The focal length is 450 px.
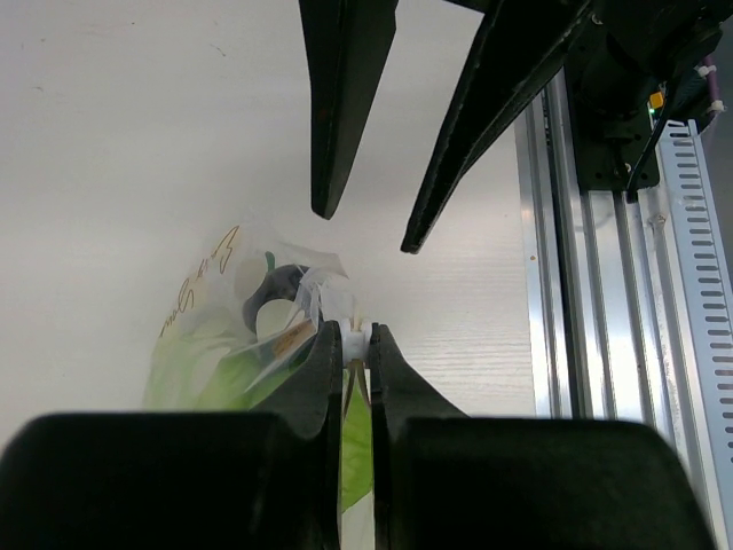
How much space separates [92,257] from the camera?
0.397 meters

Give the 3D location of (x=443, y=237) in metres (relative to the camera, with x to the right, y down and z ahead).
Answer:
(0.067, -0.037, 0.396)

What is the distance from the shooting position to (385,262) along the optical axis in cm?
39.1

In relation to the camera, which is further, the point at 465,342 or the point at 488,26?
the point at 465,342

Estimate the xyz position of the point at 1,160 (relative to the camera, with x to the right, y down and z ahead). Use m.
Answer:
(-0.354, -0.114, 0.427)

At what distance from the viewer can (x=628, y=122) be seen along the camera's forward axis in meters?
0.409

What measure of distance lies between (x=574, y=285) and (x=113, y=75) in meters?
0.494

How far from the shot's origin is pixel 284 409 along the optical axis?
0.079 m

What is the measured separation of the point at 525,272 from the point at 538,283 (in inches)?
0.60

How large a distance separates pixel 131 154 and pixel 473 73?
1.373 ft

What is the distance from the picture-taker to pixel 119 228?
1.328ft

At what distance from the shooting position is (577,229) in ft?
1.299

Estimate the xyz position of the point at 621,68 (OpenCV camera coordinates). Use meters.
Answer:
(0.211, -0.176, 0.368)

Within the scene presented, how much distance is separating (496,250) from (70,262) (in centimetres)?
38.0

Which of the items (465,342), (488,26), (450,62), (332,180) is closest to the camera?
(488,26)

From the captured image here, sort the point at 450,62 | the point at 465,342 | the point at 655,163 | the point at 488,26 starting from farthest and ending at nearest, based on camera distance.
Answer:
1. the point at 450,62
2. the point at 655,163
3. the point at 465,342
4. the point at 488,26

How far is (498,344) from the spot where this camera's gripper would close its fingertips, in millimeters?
248

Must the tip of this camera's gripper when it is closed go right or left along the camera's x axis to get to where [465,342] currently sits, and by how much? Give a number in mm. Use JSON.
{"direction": "right", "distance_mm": 82}

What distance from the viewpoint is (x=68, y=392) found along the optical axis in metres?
0.365

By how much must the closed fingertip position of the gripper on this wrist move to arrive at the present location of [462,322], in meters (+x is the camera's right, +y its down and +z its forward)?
(0.081, 0.017, 0.225)

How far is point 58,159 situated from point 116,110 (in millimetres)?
72

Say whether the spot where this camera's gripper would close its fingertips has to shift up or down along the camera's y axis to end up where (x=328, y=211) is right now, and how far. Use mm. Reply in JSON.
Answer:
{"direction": "up", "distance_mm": 40}

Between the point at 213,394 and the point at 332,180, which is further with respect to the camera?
the point at 213,394

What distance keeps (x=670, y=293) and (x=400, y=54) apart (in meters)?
0.338

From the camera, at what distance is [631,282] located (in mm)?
381

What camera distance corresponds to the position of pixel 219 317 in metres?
0.357

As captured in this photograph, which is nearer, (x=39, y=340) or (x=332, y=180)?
(x=332, y=180)
